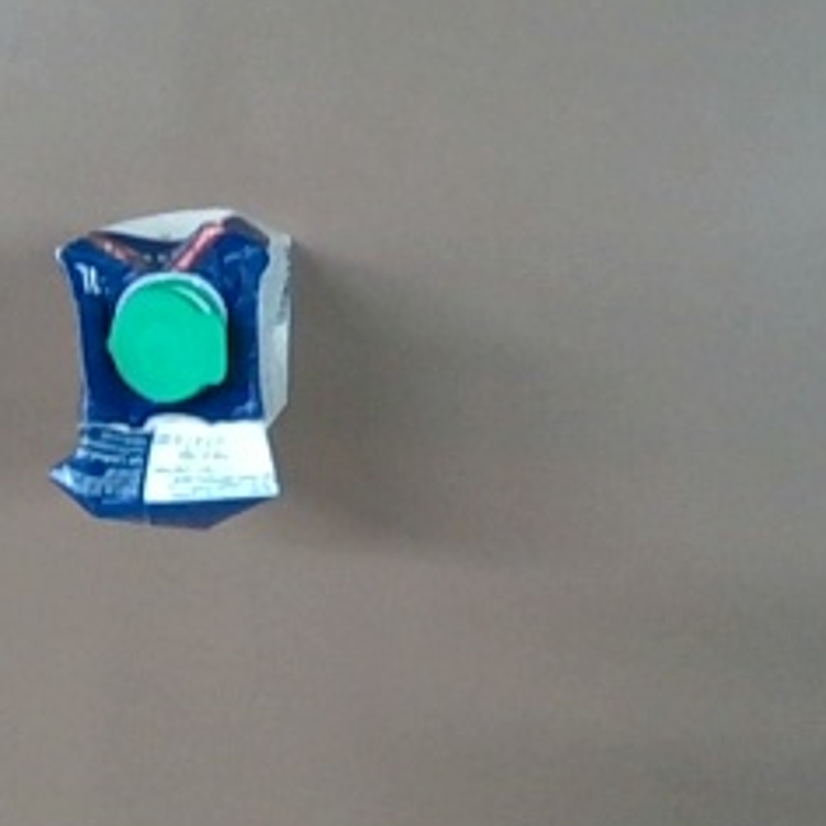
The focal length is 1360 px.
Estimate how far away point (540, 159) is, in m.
0.539
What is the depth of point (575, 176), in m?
0.539
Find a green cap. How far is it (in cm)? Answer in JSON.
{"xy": [169, 320], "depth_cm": 35.8}
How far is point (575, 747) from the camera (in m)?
0.578
